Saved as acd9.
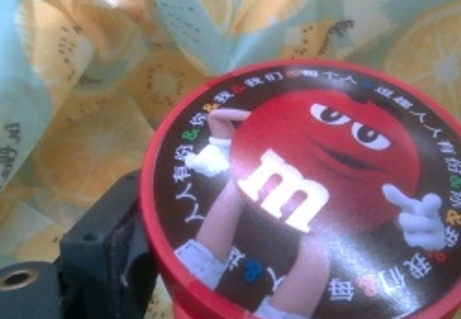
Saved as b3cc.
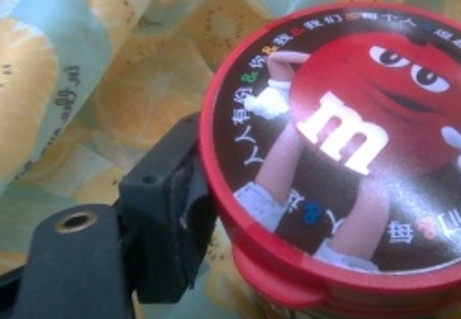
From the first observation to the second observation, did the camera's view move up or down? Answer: down
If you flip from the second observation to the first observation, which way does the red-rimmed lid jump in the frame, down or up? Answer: down
